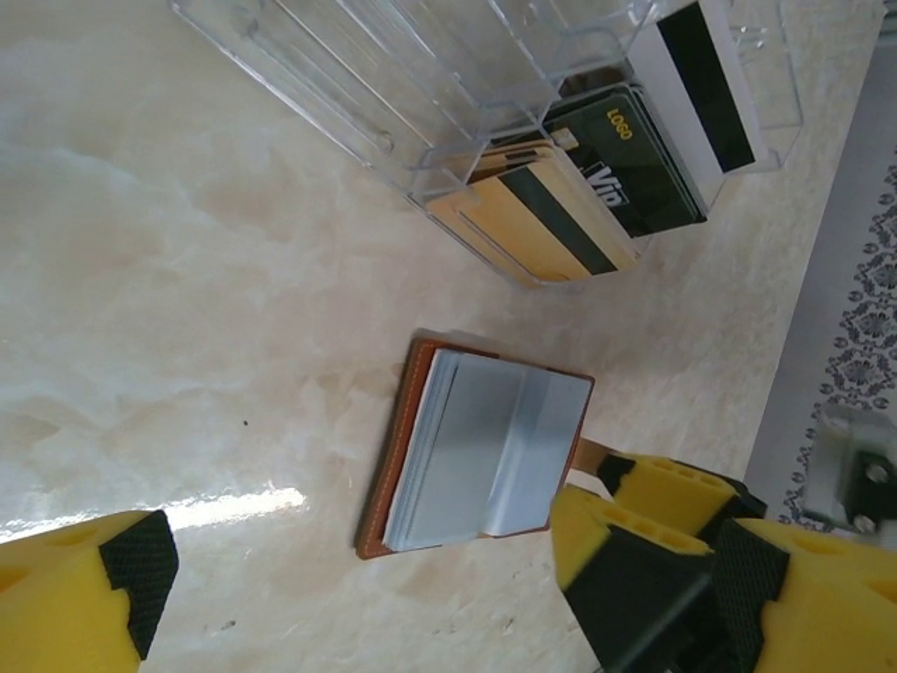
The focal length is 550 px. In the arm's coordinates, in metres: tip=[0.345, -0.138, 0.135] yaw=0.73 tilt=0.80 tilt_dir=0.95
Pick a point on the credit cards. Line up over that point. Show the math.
Credit cards: at (593, 178)
Spot straight below the gripper: (177, 367)
Gap right in the image ≈ 0.146 m
Gap up in the image ≈ 0.058 m
Image right, in the arm's axes = (cos(yaw), sin(yaw)) = (cos(0.73), sin(0.73)) = (0.745, 0.667)
Image up, in the arm's axes = (-sin(yaw), cos(yaw)) = (-0.667, 0.745)
Move = gap right × image right + gap up × image up = 0.146 × (0.745, 0.667) + 0.058 × (-0.667, 0.745) = (0.070, 0.141) m
New position = tip + move = (0.345, -0.138) + (0.070, 0.141) = (0.415, 0.003) m
Distance to move = √(0.070² + 0.141²) = 0.157 m
Already lined up (within 0.02 m)? 0.157 ≥ 0.02, so no
